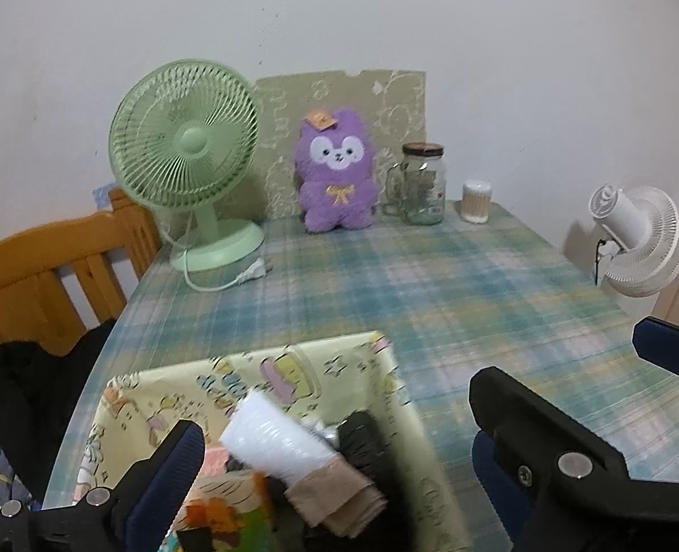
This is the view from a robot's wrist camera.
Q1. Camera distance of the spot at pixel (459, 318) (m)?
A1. approx. 0.382 m

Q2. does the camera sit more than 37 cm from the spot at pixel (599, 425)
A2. no

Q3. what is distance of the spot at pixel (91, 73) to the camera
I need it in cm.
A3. approx. 46.1 cm

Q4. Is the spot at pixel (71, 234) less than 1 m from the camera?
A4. yes

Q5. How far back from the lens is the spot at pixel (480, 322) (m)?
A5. approx. 0.372 m

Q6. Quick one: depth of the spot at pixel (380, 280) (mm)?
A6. approx. 460 mm

